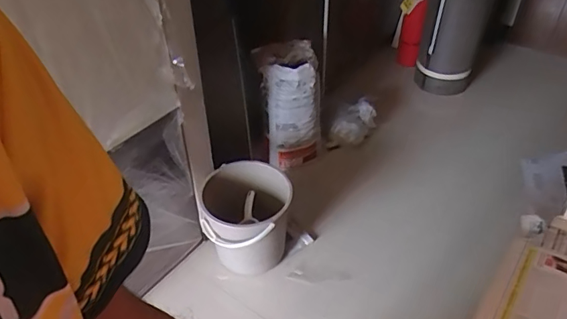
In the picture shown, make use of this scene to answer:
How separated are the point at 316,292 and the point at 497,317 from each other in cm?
101.0

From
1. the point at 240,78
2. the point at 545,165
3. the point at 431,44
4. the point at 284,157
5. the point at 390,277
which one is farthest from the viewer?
the point at 431,44

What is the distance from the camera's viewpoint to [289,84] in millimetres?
1765

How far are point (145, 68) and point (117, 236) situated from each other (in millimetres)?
902

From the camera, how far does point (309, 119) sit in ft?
6.156

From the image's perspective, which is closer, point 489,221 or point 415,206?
point 489,221

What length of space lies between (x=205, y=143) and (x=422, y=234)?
0.874m

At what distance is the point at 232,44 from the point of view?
5.068 ft

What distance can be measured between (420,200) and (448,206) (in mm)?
111

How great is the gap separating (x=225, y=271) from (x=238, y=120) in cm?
56.1

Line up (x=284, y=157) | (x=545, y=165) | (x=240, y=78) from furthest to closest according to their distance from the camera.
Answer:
(x=284, y=157)
(x=240, y=78)
(x=545, y=165)

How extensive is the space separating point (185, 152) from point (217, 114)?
277 mm

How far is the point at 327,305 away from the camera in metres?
1.584

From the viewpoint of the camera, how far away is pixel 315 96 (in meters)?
1.855

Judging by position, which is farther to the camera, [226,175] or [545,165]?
[226,175]

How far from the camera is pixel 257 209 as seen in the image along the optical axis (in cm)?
164.9

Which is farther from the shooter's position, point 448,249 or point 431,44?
point 431,44

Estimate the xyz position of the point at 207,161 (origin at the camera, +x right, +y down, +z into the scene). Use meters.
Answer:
(-0.248, 0.005, 1.511)

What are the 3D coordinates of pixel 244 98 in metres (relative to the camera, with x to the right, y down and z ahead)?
(-0.152, -0.242, 1.826)

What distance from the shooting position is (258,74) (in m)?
1.793

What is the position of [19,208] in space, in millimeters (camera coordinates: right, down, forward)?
(-131, 24, 230)

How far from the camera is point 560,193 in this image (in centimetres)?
126.6

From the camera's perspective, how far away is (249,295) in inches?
64.15
